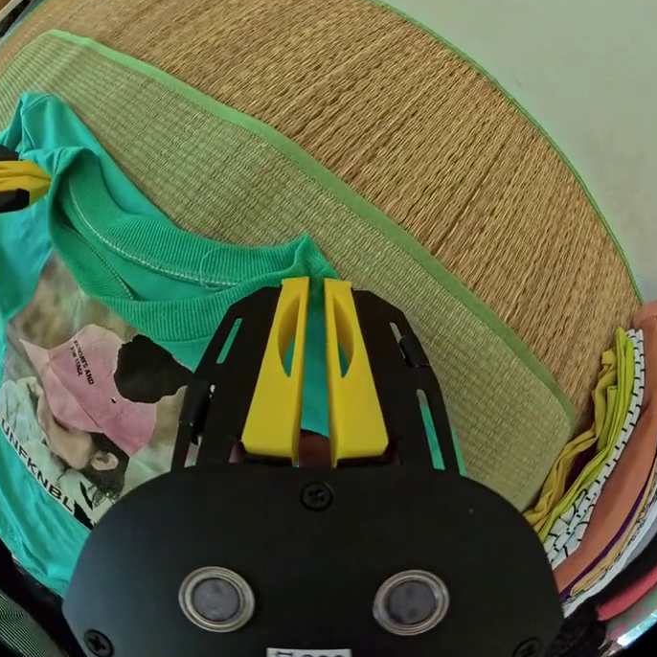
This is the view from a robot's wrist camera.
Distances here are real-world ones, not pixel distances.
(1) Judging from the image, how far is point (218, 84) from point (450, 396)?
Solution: 327 millimetres
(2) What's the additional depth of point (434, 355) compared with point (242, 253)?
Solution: 31 millimetres
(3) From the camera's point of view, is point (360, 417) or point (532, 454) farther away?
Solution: point (532, 454)
